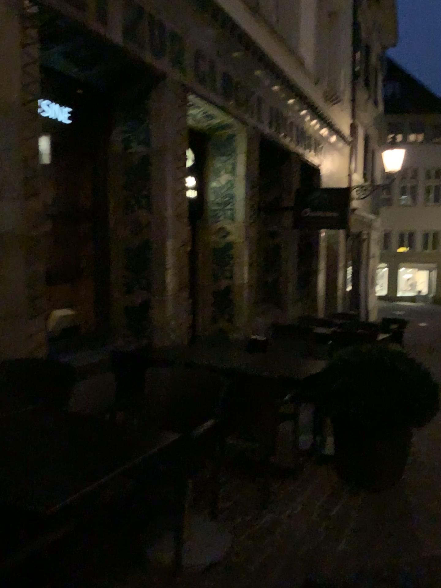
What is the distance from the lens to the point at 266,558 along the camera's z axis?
7.66ft

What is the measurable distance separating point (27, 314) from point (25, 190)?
2.42 ft

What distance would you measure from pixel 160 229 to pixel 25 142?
1551 mm

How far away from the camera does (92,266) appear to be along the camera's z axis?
14.8 ft

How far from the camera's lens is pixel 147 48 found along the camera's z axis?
3967 millimetres

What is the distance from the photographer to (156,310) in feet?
14.0

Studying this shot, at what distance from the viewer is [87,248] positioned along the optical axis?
4.52 m

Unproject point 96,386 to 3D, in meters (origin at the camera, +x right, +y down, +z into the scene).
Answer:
(-0.98, 0.78, 3.88)

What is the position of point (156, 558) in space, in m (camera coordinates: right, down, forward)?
(-0.28, 1.20, 2.18)

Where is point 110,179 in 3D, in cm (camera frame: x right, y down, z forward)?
(-96, -95, 429)

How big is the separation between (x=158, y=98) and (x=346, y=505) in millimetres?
3396

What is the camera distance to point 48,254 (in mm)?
4457

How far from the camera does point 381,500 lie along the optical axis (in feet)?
9.82

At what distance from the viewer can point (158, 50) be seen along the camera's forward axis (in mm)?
4164

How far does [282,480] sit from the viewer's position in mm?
3189
